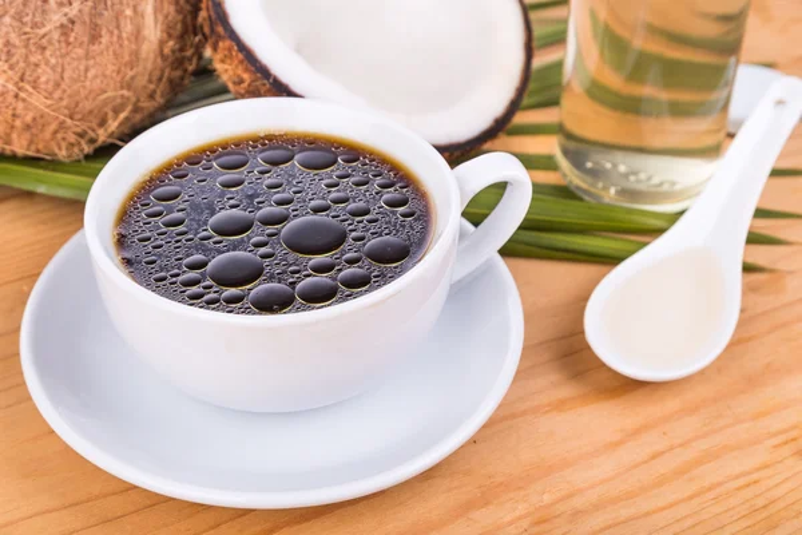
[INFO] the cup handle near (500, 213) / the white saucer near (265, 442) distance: 105 mm
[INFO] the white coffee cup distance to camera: 384 mm
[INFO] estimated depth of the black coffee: 431 mm
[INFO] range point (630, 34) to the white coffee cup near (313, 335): 178 mm
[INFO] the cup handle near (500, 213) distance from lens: 445 mm
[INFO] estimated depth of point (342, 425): 412 mm
